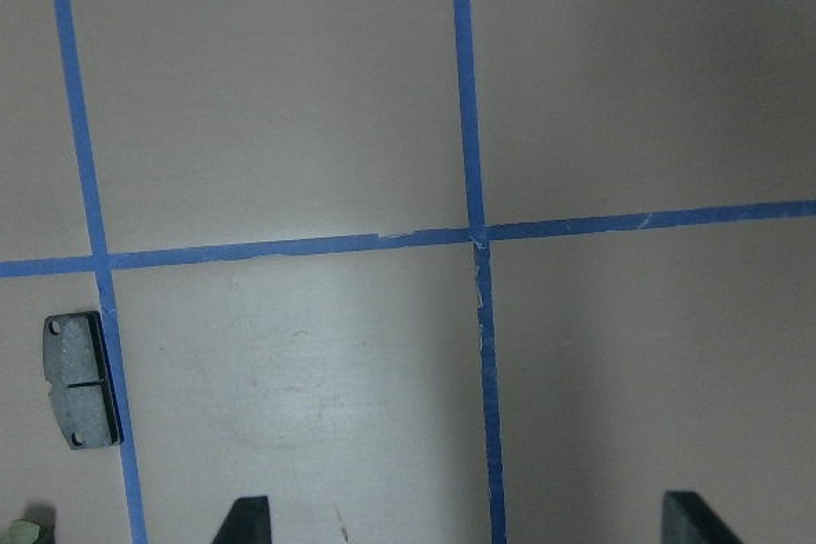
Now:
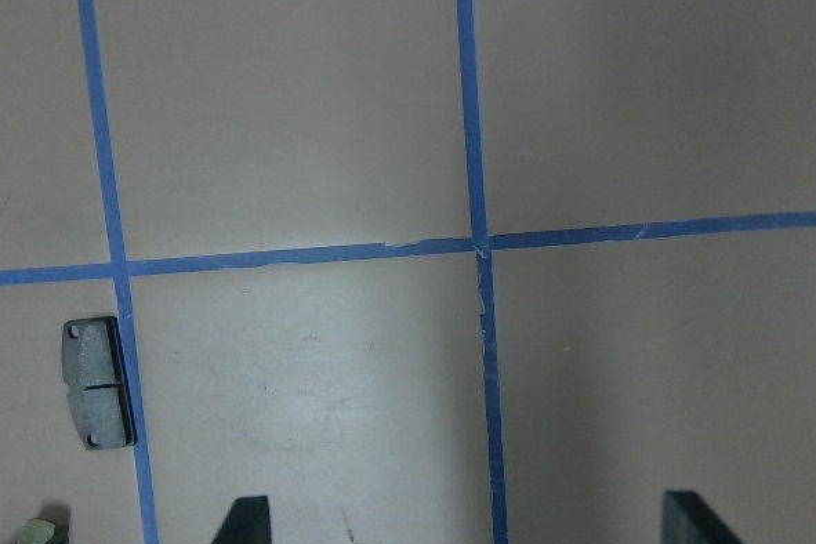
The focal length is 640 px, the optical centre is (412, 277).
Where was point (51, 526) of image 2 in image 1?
[36, 528]
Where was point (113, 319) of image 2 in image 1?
[96, 314]
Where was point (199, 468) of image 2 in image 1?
[188, 467]
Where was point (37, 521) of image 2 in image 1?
[22, 522]
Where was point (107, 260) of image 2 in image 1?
[87, 253]
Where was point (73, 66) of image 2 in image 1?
[48, 49]
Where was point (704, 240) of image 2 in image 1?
[711, 230]
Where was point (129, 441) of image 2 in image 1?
[114, 440]
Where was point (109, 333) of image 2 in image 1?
[92, 329]
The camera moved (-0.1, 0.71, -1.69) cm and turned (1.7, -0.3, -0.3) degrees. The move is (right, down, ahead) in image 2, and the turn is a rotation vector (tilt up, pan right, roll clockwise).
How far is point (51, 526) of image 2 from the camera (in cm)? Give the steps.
Same point in image 1: (36, 528)
Lens distortion: small
Corrected for the turn = (36, 528) rotated by (-1.7, 0.3, 0.3) degrees = (35, 547)
Disparity in y = 547 - 526 = 21 px
Pixels from centre = 547 - 277 = 270 px
Depth = (focal length * move down - pixels from centre * move ahead) / disparity = (640 * 0.71 - 270 * (-1.69)) / 21 = (454.4 - (-456.3)) / 21 = 910.7 / 21 = 43.4 cm
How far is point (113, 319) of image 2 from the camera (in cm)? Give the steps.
Same point in image 1: (96, 314)
Lens distortion: small
Corrected for the turn = (96, 314) rotated by (-1.7, 0.3, 0.3) degrees = (99, 331)
Disparity in x = 99 - 113 = -14 px
Pixels from centre = 99 - 412 = -313 px
Depth = (focal length * move right - pixels from centre * move ahead) / disparity = (640 * (-0.1) - (-313) * (-1.69)) / (-14) = (-64 - 528.97) / (-14) = -592.97 / (-14) = 42.4 cm
